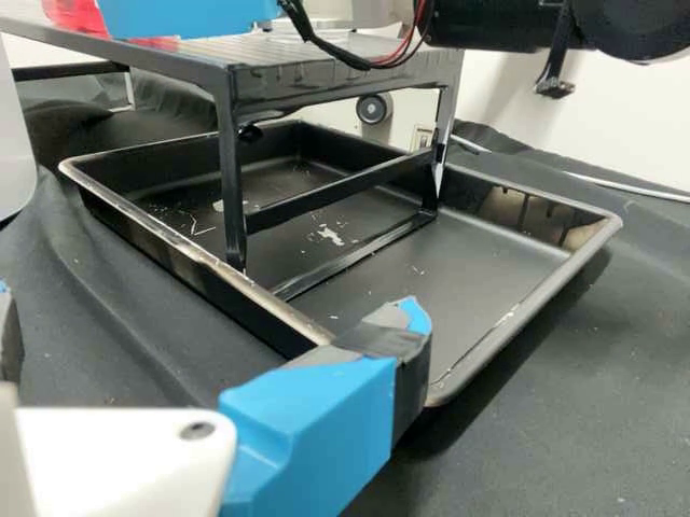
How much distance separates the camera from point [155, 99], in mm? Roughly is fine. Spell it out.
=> Seven hundred three millimetres.
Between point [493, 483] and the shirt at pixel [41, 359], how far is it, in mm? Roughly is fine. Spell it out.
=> No shirt in this image.
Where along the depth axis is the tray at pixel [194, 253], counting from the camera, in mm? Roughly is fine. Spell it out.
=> Two hundred eighty-seven millimetres.
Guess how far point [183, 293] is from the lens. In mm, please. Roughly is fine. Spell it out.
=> Three hundred fourteen millimetres.
